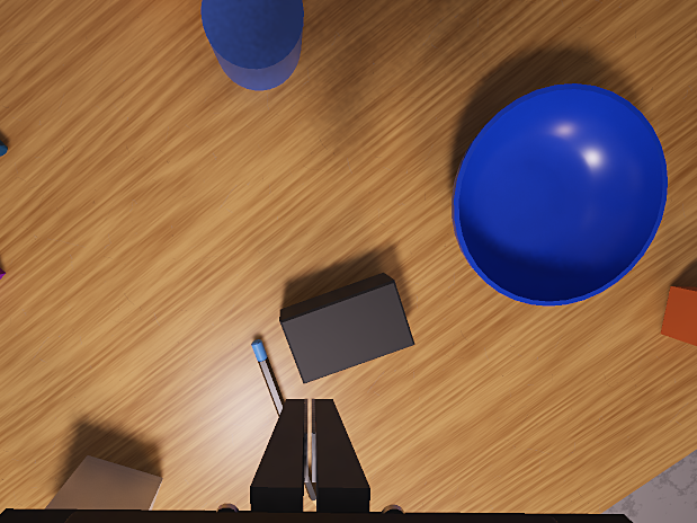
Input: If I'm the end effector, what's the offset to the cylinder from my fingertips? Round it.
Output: Left: 0.03 m / up: 0.17 m / forward: 0.09 m.
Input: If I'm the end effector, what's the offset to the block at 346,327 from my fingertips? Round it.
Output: Right: 0.02 m / up: 0.00 m / forward: 0.11 m.
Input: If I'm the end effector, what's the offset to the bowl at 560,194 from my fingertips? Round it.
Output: Right: 0.17 m / up: 0.09 m / forward: 0.14 m.
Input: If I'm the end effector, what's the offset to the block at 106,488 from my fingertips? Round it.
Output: Left: 0.14 m / down: 0.11 m / forward: 0.11 m.
